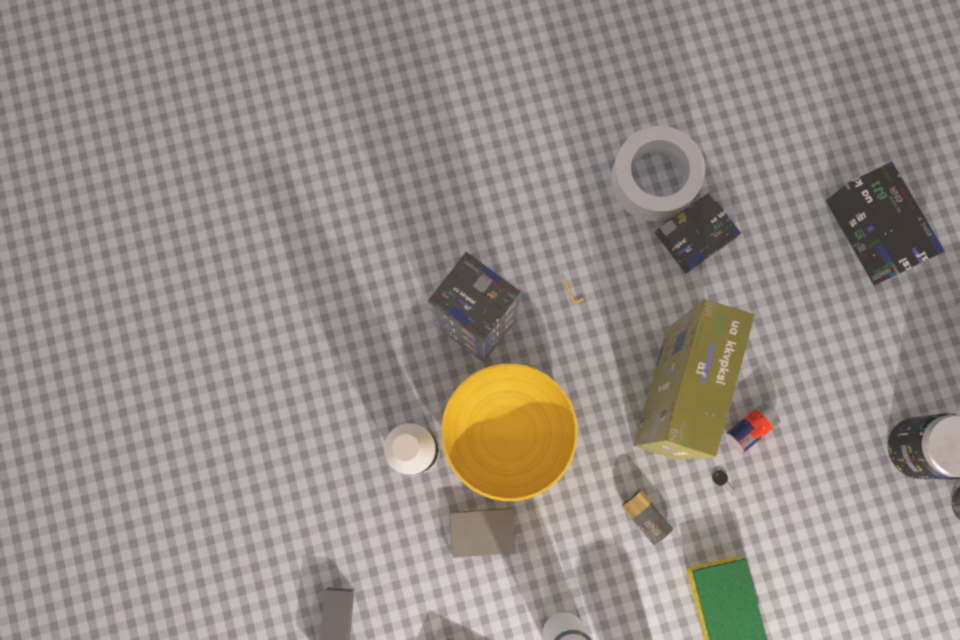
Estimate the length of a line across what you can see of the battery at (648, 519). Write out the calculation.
Physical span ~ 6.3 cm
Edges: (630, 496), (663, 537)
Span in the image = sqrt((663 - 630)**2 + (537 - 496)**2) = 53 px
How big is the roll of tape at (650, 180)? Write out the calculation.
Physical span ~ 12.2 cm
Edges: (628, 211), (685, 135)
Span in the image = sqrt((685 - 628)**2 + (211 - 135)**2) = 95 px
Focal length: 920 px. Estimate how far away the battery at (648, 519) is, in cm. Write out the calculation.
Distance from the camera = focal length * physical span / span in the image = 920 * 6.3 / 53 = 109.4 cm
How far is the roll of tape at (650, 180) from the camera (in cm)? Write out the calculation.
Distance from the camera = focal length * physical span / span in the image = 920 * 12.2 / 95 = 118.1 cm
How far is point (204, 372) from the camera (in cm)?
119.4
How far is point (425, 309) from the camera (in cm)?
120.4
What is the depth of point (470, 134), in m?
1.242
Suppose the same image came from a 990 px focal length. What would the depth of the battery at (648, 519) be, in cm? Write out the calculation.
Distance from the camera = focal length * physical span / span in the image = 990 * 6.3 / 53 = 117.7 cm
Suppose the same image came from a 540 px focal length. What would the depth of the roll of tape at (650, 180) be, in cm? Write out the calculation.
Distance from the camera = focal length * physical span / span in the image = 540 * 12.2 / 95 = 69.3 cm
